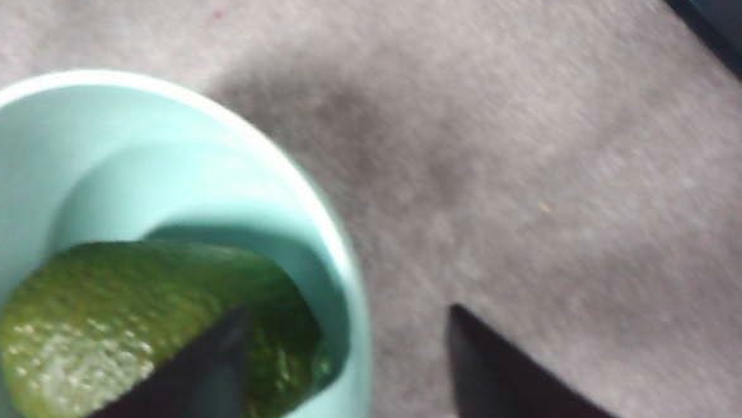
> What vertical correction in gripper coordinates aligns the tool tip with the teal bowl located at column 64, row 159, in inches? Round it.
Up by 1 in
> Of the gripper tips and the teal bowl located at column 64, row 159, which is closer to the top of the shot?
The teal bowl located at column 64, row 159
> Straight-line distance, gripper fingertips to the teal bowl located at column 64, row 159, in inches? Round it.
About 3 in
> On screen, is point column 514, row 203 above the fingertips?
Yes
